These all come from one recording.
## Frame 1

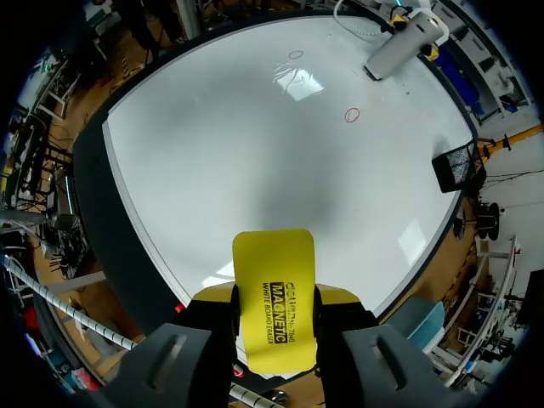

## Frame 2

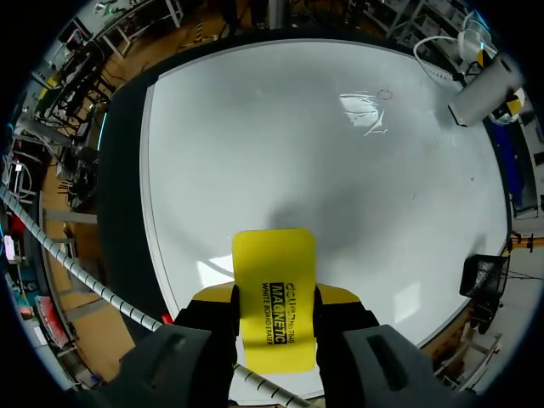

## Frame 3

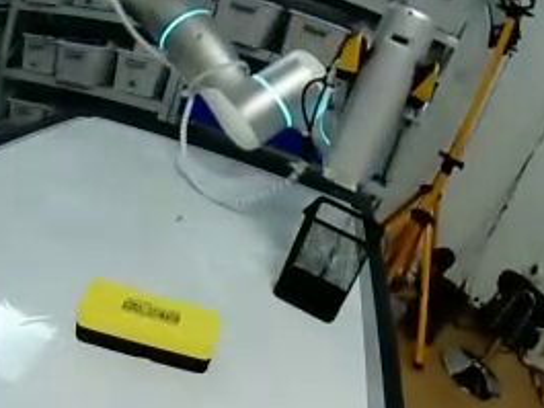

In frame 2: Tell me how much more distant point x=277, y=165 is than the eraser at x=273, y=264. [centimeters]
It's 9.3cm farther away.
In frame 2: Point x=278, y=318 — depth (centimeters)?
9.0cm.
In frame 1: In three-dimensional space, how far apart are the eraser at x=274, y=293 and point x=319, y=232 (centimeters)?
Somewhere around 13.1cm.
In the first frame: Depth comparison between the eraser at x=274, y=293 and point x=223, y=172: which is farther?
That's point x=223, y=172.
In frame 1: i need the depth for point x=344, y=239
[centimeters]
Looks like 21.5cm.
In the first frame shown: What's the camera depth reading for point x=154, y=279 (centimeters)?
Roughly 19.0cm.
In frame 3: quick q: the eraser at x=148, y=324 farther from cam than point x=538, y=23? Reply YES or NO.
NO
